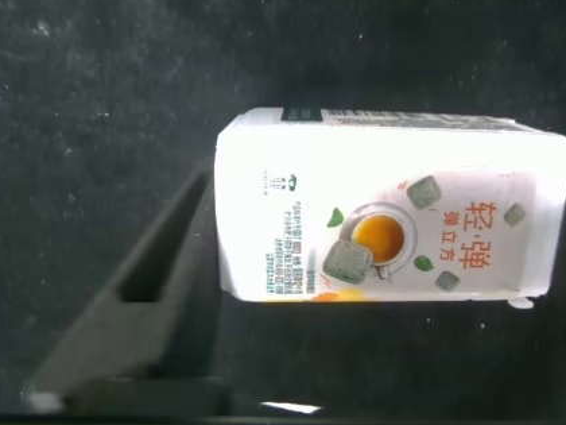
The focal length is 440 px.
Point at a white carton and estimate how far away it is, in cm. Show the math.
Location: (384, 205)
Endpoints: (216, 204), (562, 204)
Apparent size = 562 − 216 = 346 px
True size ≈ 7.6 cm
Depth = focal length × true size / apparent size = 440 × 7.6 / 346 = 9.7 cm
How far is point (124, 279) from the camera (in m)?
0.079
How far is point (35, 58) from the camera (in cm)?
11.5
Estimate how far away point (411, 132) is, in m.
0.093
